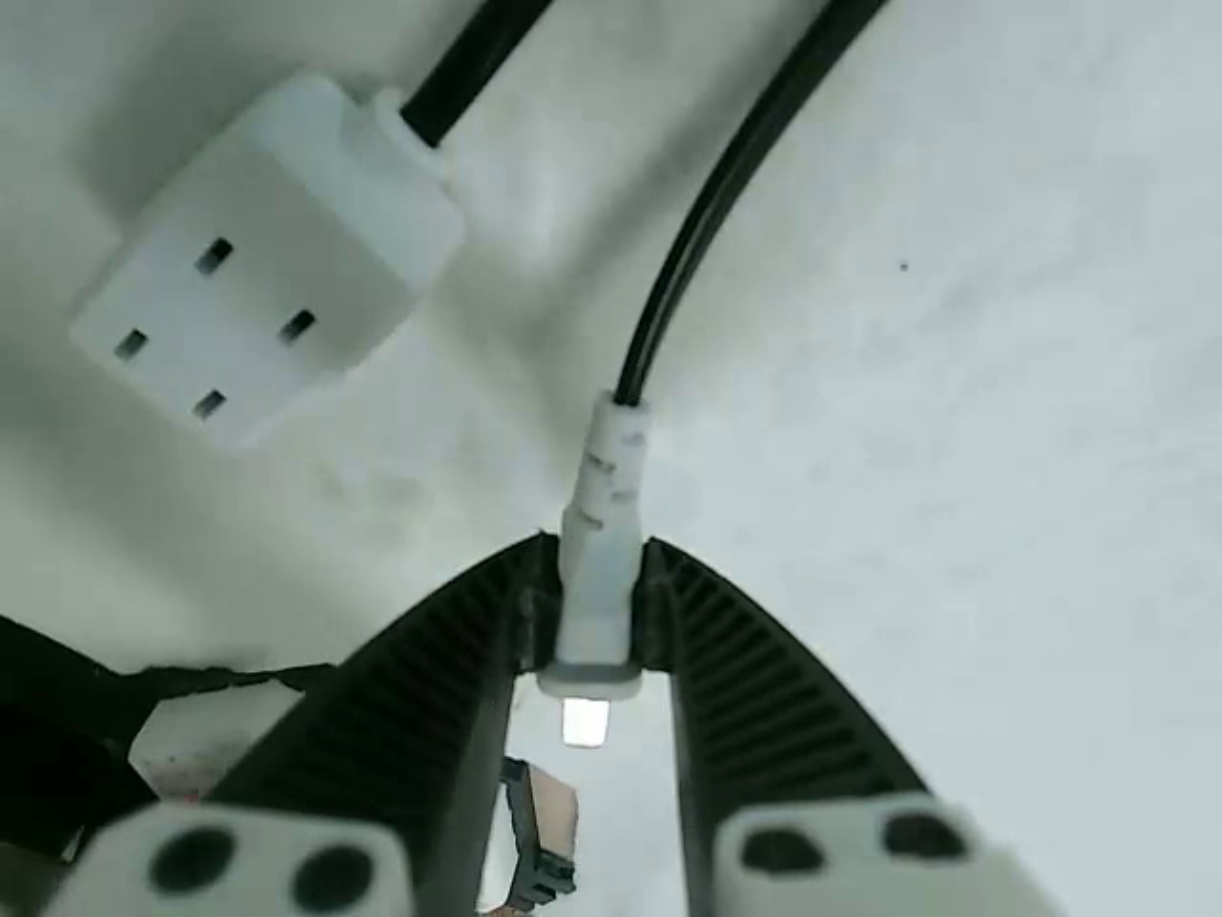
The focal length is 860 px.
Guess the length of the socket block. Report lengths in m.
About 0.051 m, I think.
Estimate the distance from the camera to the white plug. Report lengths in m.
I'd estimate 0.116 m.
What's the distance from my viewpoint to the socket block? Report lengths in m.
Depth: 0.102 m.
